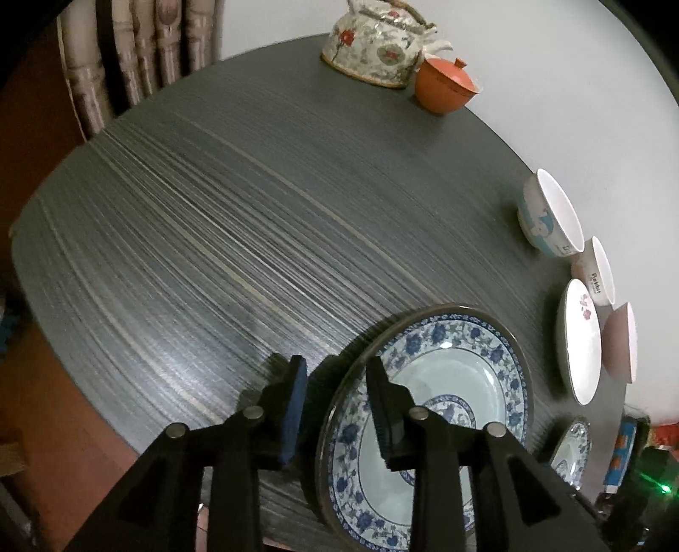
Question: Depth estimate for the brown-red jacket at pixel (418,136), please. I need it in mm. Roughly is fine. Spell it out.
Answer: no brown-red jacket in view

Question: Where in the image can you see a dark table?
Answer: (238,237)

Question: distance from the point at (153,303) to the point at (141,437), in mm? Roughly is fine. Spell it out.
Answer: eighty-eight millimetres

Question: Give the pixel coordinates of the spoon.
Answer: no spoon in view

Question: Along the viewing direction, how far away is the point at (325,88), in mm? Roughly is fine. Spell it out.
Answer: two hundred forty-one millimetres

